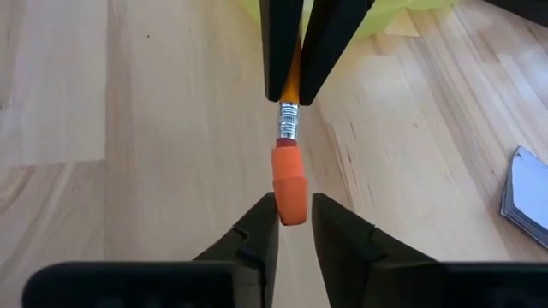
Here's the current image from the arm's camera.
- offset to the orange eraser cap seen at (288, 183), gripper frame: Left: 5 millimeters, up: 15 millimeters and back: 15 millimeters
